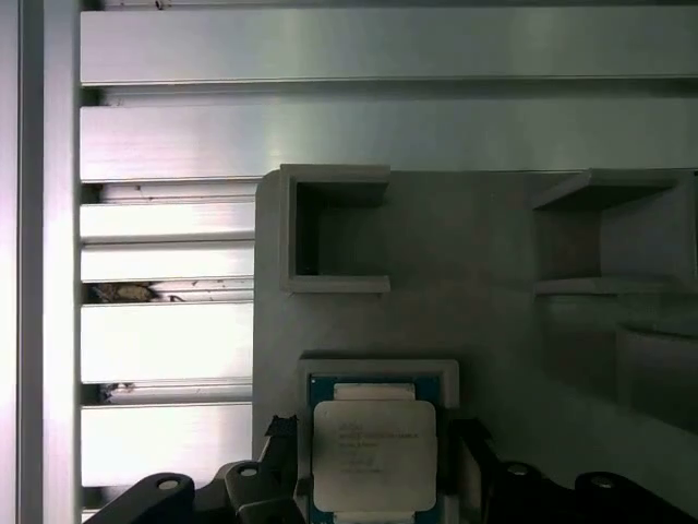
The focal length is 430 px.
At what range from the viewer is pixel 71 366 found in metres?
0.169

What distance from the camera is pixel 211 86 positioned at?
0.175 meters

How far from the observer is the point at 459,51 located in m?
0.177

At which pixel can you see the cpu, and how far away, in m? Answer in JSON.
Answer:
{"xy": [373, 452], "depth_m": 0.148}

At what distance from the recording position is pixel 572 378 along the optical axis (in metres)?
0.167

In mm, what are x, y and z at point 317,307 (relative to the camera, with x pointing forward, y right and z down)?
(165, -12, 15)

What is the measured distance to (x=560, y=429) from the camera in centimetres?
16.6

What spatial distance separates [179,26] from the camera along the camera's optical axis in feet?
0.574

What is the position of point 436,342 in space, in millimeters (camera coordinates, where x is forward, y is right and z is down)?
(166, 34, 29)

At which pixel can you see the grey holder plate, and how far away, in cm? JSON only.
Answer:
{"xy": [491, 274], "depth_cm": 16.7}

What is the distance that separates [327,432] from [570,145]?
148mm

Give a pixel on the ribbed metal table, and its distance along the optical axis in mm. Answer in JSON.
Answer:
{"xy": [165, 340], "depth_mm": 170}

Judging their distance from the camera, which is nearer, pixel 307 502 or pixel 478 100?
pixel 307 502

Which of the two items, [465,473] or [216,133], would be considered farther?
[216,133]

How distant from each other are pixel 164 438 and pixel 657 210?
195 millimetres

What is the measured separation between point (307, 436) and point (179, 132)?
127 millimetres

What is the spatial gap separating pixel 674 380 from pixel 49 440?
22.9 cm

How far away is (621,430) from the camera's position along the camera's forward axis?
16.6 centimetres

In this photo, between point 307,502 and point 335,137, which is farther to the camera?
point 335,137

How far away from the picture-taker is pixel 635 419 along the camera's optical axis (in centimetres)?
16.7
